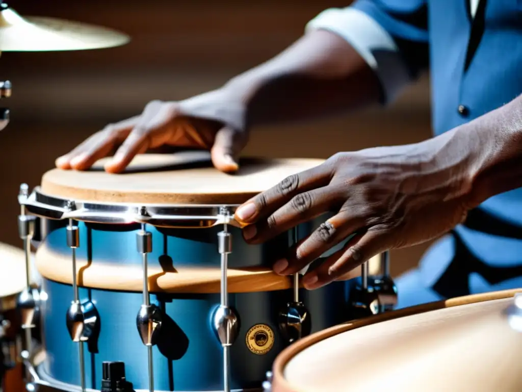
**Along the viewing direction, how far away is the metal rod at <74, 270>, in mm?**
About 1091mm from the camera.

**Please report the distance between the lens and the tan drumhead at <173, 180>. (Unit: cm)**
It's about 114.3cm away.

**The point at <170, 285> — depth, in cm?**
About 106.8cm from the camera.

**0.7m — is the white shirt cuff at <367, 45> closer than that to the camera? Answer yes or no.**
No

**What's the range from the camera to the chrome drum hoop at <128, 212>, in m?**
1.068m.

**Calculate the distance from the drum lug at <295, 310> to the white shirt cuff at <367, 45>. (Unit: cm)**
Roughly 50.7cm.

